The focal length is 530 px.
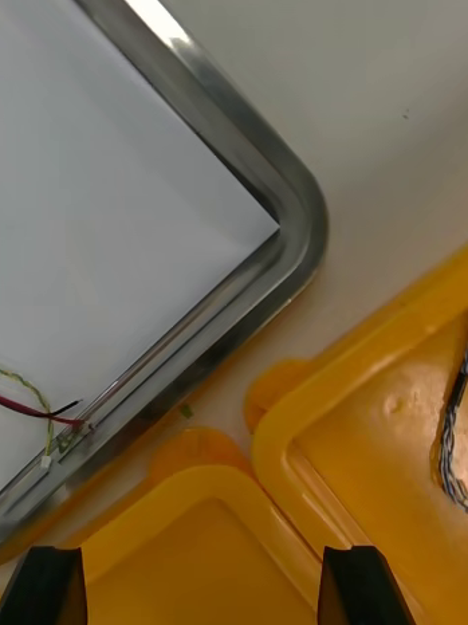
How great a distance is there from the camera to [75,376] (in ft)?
0.875

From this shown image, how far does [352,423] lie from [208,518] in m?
0.093

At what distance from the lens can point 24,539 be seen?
0.251m

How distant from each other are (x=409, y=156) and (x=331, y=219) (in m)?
0.052

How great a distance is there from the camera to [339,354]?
21.9cm

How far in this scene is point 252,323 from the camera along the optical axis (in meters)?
0.246

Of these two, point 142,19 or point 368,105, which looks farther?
point 368,105

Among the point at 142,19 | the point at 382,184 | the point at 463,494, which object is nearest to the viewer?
the point at 142,19

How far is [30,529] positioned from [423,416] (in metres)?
0.212

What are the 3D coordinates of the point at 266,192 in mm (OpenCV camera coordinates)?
(16, -59, 259)

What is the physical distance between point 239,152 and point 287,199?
0.104ft

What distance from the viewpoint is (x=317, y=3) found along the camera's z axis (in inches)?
10.19

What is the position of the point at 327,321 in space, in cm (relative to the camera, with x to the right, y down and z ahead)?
(4.9, 0.5, 28.2)

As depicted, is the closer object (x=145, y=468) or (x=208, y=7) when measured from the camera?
(x=208, y=7)

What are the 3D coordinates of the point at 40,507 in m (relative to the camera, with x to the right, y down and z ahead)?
(-0.093, 0.094, 0.250)

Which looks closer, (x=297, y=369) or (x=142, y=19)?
(x=142, y=19)

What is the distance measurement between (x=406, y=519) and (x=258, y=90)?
24.5 cm

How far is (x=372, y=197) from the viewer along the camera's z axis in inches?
10.88

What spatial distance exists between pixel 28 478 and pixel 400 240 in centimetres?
22.9

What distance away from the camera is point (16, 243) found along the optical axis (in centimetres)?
25.4

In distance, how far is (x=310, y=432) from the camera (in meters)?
0.289

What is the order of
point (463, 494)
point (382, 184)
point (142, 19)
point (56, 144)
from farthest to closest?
point (463, 494)
point (382, 184)
point (56, 144)
point (142, 19)

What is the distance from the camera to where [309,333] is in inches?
11.08
